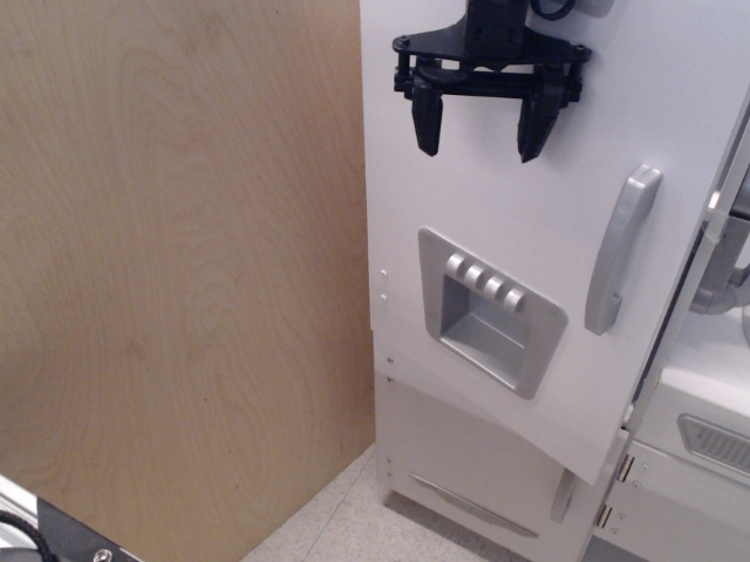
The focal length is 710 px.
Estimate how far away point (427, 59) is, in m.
0.39
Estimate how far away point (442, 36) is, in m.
0.38
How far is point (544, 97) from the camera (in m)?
0.38
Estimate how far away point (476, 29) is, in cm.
35.8
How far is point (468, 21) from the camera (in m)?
0.36
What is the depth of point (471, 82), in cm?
38.8
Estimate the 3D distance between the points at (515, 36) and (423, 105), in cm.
6.1
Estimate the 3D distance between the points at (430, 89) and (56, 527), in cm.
27.2
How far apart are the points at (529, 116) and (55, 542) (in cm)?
30.8
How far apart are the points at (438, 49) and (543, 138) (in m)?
0.08
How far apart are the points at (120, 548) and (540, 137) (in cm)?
29.3
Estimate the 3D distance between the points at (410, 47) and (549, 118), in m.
0.09
